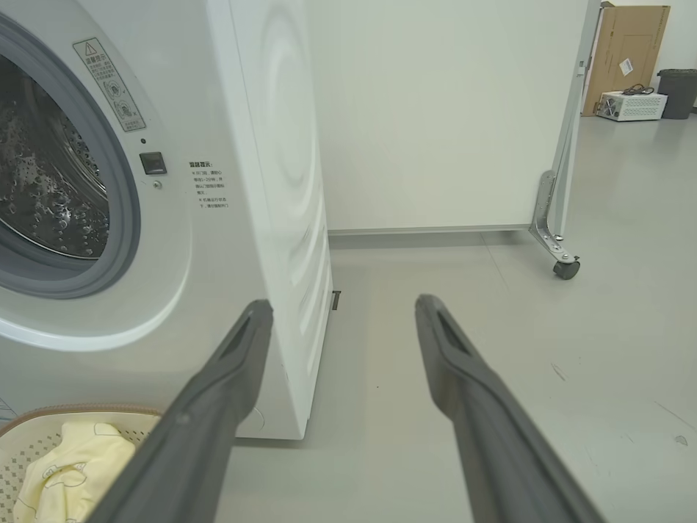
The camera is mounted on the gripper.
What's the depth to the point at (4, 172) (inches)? 19.3 inches
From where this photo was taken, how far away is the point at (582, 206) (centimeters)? 128.6 centimeters
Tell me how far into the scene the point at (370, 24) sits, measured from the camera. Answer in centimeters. 80.4 centimeters
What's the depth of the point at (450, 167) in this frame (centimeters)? 97.4 centimeters
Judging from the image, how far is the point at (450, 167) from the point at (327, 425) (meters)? 0.705 meters
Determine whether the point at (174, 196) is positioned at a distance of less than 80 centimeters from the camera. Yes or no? Yes
